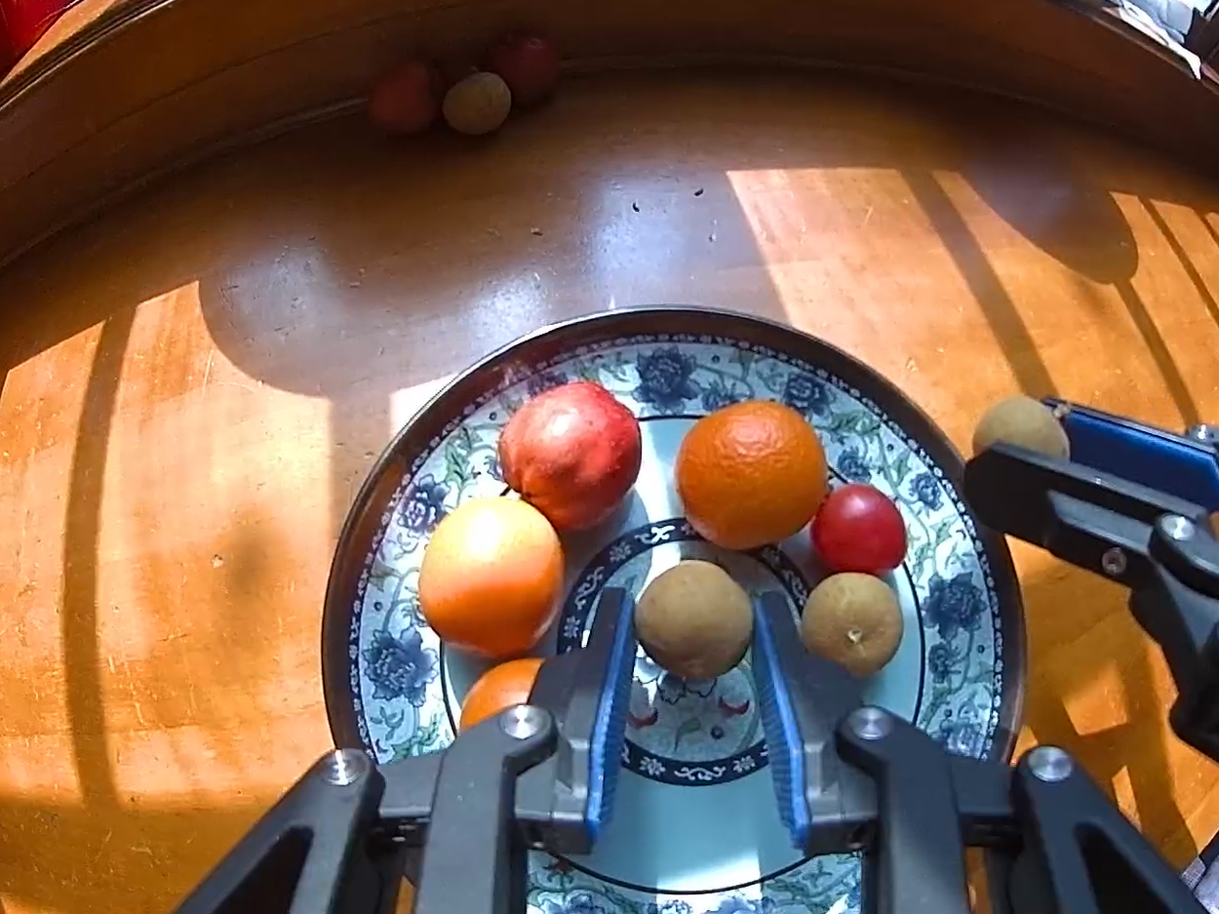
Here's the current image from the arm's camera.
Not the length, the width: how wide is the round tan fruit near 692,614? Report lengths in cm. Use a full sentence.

Measured across, the round tan fruit near 692,614 comes to 2.3 cm.

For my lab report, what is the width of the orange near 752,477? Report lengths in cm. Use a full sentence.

To grasp the orange near 752,477, the gripper must open about 3.5 cm.

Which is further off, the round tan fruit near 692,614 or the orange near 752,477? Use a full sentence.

Between the round tan fruit near 692,614 and the orange near 752,477, the greater distance from the camera belongs to the orange.

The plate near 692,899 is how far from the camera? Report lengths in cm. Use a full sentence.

Looking through the camera, the plate near 692,899 is about 11.4 cm away.

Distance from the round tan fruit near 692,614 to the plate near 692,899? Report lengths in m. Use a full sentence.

A string stretched from the plate near 692,899 to the round tan fruit near 692,614 would measure 0.077 m.

